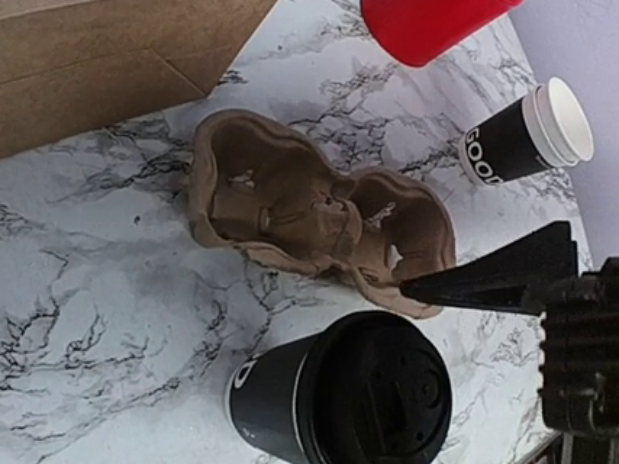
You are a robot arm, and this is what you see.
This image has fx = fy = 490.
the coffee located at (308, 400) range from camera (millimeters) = 195
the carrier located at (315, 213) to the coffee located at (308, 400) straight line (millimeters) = 144
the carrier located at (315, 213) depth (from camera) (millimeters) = 314
